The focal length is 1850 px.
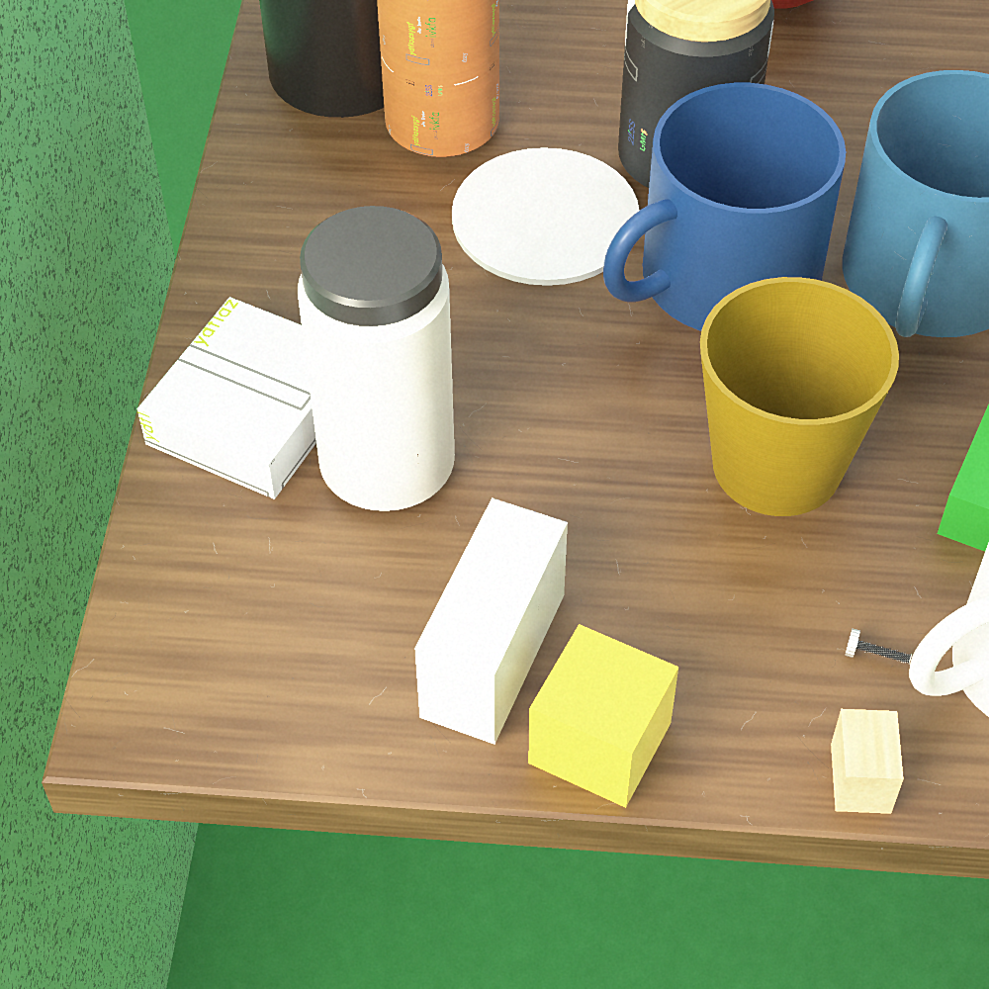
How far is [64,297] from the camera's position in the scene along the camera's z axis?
1.107 m

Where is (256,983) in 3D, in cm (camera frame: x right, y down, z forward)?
(-19.5, 40.0, 151.5)

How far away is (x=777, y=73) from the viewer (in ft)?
3.357

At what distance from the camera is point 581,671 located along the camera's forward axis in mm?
737

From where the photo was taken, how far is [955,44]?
3.404 feet

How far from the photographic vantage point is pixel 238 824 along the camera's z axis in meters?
0.775

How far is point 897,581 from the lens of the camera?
81.7cm

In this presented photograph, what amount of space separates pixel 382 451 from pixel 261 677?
110 mm

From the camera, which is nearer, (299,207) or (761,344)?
(761,344)

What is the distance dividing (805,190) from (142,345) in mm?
559

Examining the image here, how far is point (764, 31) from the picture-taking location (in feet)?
2.928

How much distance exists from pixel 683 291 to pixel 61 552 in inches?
17.73

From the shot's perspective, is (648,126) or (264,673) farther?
(648,126)

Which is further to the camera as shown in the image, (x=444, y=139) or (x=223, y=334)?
(x=444, y=139)

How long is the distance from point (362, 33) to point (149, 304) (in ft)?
1.348

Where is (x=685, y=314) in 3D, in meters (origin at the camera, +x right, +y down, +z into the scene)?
(0.093, -0.088, 0.904)

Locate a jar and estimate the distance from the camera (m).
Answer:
(378, 356), 0.751 m

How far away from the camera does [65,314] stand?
111.1 cm

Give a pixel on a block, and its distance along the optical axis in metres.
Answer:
(866,761), 0.730 metres
